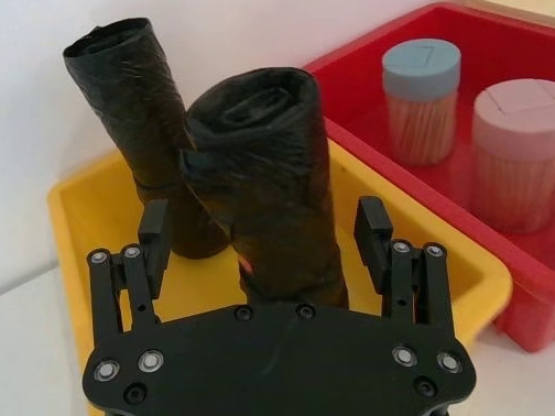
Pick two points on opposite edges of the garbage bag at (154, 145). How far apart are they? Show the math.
Actual size: about 16.9 cm
Endpoints: (100, 28), (205, 256)
Size in the image = sqrt((205 - 100)^2 + (256 - 28)^2) = 251 px
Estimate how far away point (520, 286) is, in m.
0.20
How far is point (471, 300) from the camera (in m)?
0.18
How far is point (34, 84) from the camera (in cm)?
29.6
